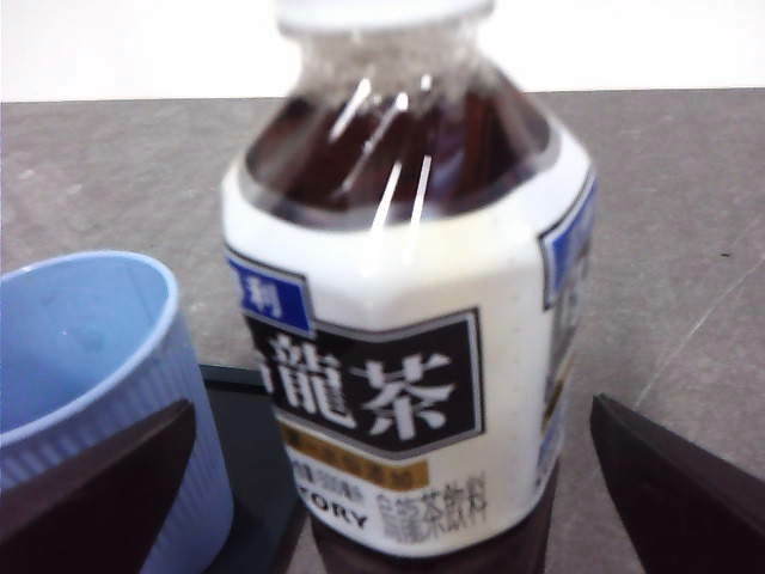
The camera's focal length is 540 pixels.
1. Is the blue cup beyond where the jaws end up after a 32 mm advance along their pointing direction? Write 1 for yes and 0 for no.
1
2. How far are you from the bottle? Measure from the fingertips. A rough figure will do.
59 mm
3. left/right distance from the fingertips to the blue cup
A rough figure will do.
110 mm left
